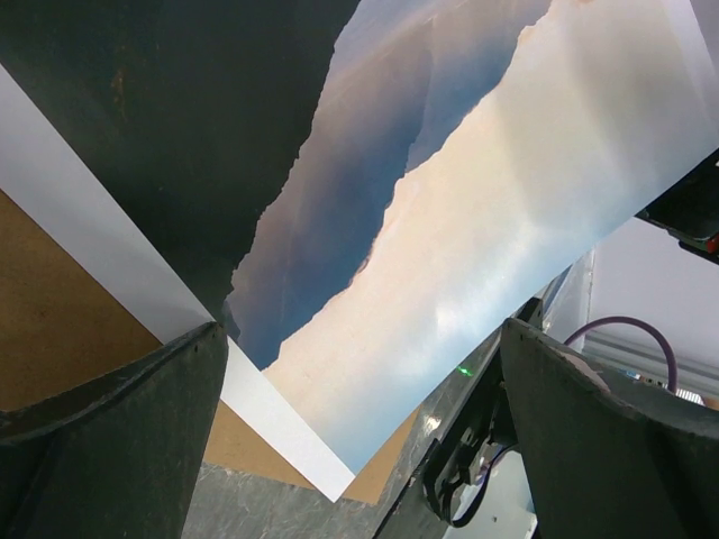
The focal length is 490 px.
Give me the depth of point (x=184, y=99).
Looks like 0.125 metres.

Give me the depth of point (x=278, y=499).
Looks like 0.203 metres.

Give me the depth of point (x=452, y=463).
Looks like 0.351 metres.

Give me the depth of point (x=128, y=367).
Looks like 0.105 metres.

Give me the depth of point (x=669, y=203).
Looks like 0.283 metres.

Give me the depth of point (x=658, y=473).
Looks like 0.068 metres.

